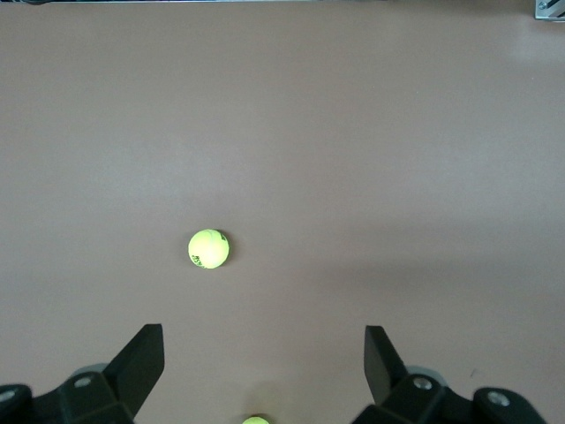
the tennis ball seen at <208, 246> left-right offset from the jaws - 11.7 centimeters to the left
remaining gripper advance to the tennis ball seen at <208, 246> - 40.2 centimeters
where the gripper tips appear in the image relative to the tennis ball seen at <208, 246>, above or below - below
